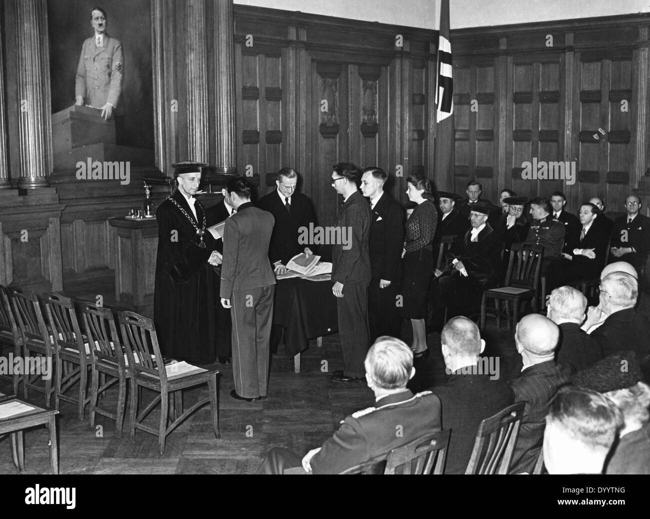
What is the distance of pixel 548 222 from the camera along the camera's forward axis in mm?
8797

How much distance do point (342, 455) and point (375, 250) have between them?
130 inches

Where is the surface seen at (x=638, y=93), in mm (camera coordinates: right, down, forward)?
(4173, -2201, 10281)

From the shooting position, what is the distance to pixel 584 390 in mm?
2637

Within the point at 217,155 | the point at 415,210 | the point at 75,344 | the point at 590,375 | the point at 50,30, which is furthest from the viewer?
the point at 217,155

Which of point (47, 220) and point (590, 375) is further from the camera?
point (47, 220)

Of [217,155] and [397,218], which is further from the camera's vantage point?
[217,155]

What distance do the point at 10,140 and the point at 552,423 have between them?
6608 millimetres

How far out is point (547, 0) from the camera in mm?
10766

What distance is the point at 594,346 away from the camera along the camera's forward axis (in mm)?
4371

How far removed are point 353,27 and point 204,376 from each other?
22.9 ft

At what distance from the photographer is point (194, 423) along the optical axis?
543cm

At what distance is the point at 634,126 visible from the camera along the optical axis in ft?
34.1

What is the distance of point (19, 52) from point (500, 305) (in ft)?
18.7

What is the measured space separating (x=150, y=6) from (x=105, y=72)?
3.25 feet

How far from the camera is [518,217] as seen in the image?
930 cm

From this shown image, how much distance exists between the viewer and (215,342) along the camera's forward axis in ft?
21.4

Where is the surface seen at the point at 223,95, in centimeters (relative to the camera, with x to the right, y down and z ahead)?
(-123, -198, 935)

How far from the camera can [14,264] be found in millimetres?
7367

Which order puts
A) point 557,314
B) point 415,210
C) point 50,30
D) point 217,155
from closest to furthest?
point 557,314
point 415,210
point 50,30
point 217,155

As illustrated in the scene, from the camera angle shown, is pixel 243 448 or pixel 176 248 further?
pixel 176 248

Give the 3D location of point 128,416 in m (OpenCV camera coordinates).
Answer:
(-1.40, 1.12, 5.50)
